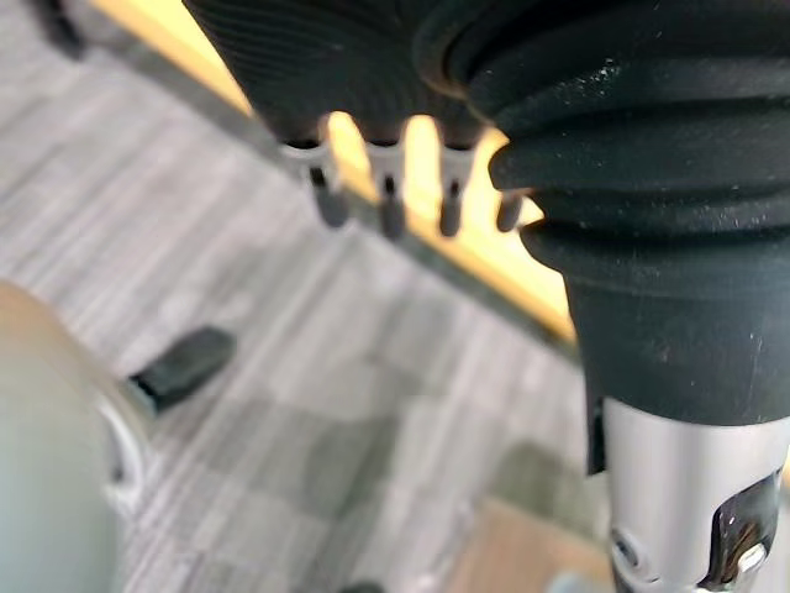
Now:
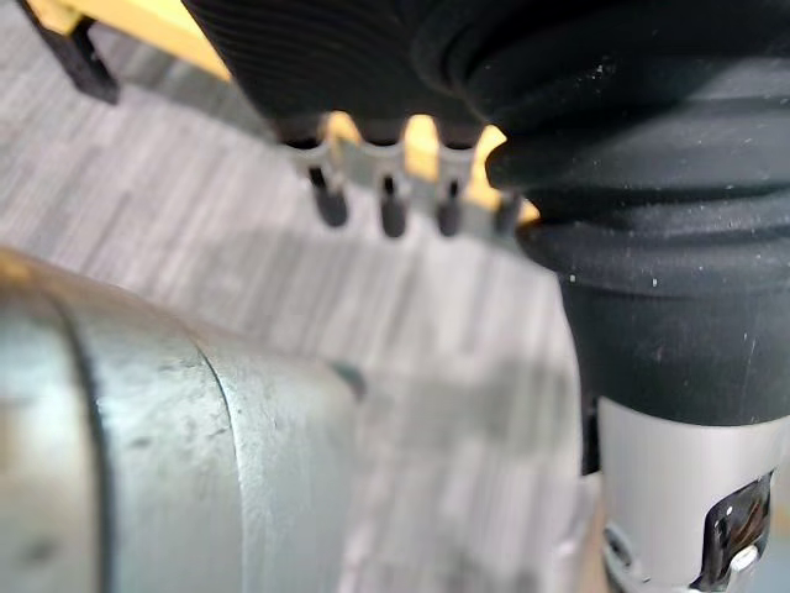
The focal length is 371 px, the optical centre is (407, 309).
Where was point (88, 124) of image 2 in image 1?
[44, 74]
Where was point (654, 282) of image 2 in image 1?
on the gripper
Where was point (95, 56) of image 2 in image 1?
[63, 14]
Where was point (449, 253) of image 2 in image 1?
[373, 267]
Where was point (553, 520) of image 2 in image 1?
[416, 553]
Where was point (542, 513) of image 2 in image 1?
[406, 543]
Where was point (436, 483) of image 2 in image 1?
[300, 490]
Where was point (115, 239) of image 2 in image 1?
[35, 183]
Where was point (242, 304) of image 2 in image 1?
[144, 271]
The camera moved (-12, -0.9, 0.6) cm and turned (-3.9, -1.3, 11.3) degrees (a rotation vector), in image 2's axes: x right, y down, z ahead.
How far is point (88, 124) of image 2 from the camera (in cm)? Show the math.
Match in image 1: (44, 74)
Lens distortion: too large to triangulate
Estimated depth ≈ 46.6 cm
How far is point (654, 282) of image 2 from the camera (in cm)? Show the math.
Match in image 1: it moves with the camera, so can't triangulate
Estimated depth ≈ 5.4 cm
